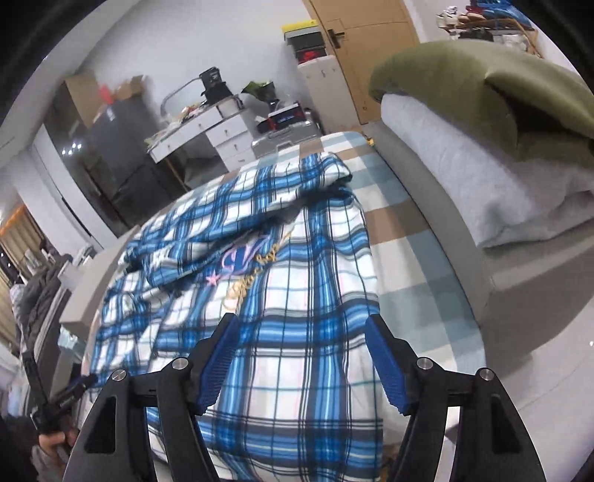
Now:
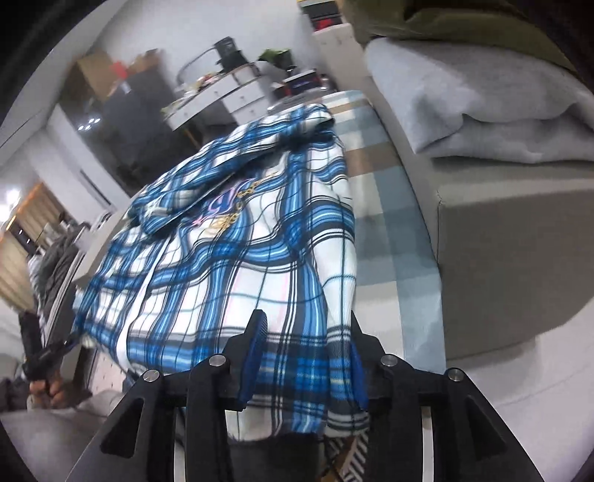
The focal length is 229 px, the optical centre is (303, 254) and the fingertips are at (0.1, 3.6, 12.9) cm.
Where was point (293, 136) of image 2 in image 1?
[311, 193]
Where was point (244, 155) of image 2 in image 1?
[265, 212]
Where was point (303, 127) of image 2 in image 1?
[322, 183]
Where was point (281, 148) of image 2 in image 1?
[298, 204]
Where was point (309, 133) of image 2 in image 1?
[326, 189]
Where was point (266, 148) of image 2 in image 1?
[286, 206]
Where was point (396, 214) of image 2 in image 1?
[440, 283]
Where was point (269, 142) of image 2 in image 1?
[290, 200]
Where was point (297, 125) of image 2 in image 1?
[317, 181]
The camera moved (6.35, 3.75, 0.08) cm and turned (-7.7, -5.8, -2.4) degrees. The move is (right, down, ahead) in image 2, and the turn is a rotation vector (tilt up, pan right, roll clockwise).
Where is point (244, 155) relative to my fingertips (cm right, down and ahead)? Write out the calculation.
Same point in image 1: (265, 212)
Lens distortion: too large to triangulate
Estimated depth ≈ 29.0 cm
Right of the camera ≈ -8.2 cm
Down from the camera ≈ -13.8 cm
From the fingertips = (right, down, depth) - fingertips = (-8.2, -13.8, 29.0) - (0.1, 3.6, 12.9) = (-8.3, -17.4, 16.1) cm
Between the fingers? no
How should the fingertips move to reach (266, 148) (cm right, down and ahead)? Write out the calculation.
Same point in image 1: (286, 206)
Lens distortion: too large to triangulate
Estimated depth ≈ 28.6 cm
Right of the camera ≈ -5.1 cm
Down from the camera ≈ -14.5 cm
From the fingertips = (right, down, depth) - fingertips = (-5.1, -14.5, 28.6) - (0.1, 3.6, 12.9) = (-5.2, -18.1, 15.7) cm
Between the fingers? no
